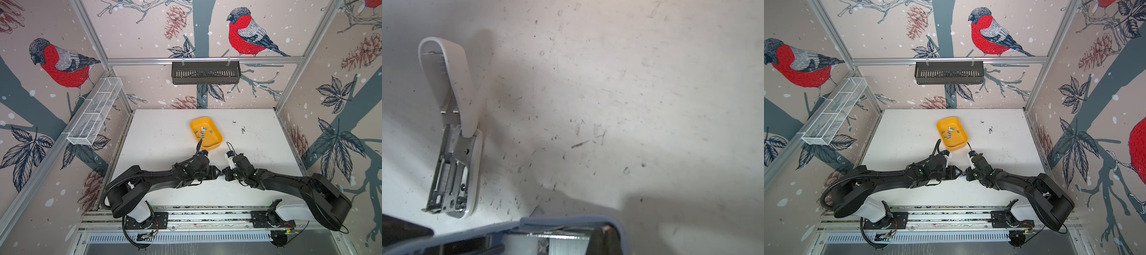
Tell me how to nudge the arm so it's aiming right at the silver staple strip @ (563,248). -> 0.018 meters to the left, 0.009 meters down
